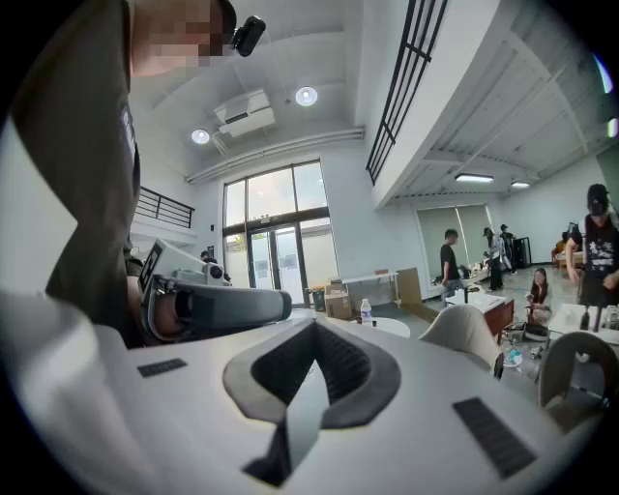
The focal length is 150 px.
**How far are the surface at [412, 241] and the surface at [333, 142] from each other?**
The direct distance between the surface at [412, 241] and the surface at [333, 142] works out to 12.2 feet.

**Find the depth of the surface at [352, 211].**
From the lens, the surface at [352, 211] is about 12.5 feet away.

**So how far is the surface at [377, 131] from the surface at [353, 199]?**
The vector from the surface at [377, 131] to the surface at [353, 199] has a length of 6.1 feet.

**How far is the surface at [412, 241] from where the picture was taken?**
From the lens, the surface at [412, 241] is about 11.5 feet away.

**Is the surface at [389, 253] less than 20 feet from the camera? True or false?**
True

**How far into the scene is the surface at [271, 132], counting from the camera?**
The range from the camera to the surface at [271, 132] is 13.3 feet.

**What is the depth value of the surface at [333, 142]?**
From the lens, the surface at [333, 142] is about 12.9 feet away.

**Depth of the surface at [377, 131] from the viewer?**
Seen from the camera, the surface at [377, 131] lies at a depth of 9.2 feet.

